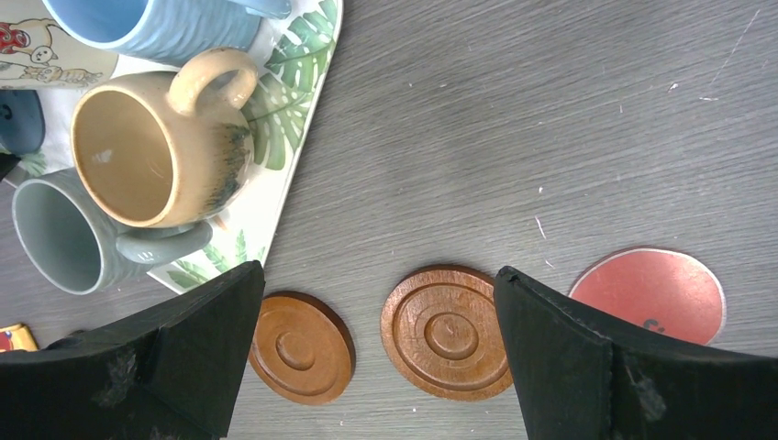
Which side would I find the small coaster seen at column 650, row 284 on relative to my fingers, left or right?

right

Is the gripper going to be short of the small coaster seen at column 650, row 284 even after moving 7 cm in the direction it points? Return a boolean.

False

